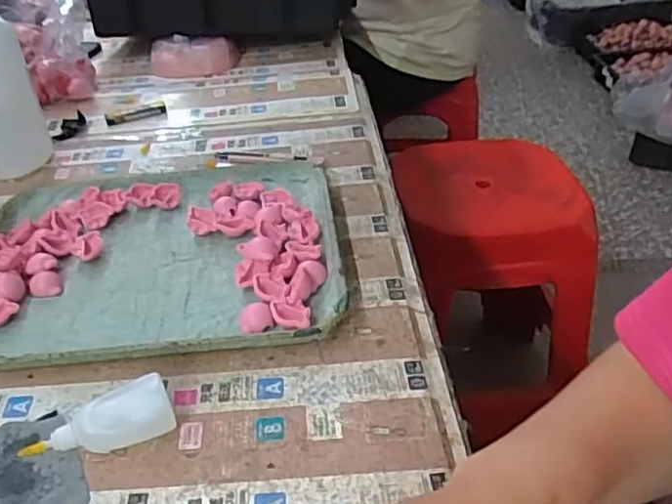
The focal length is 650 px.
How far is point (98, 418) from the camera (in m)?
0.432
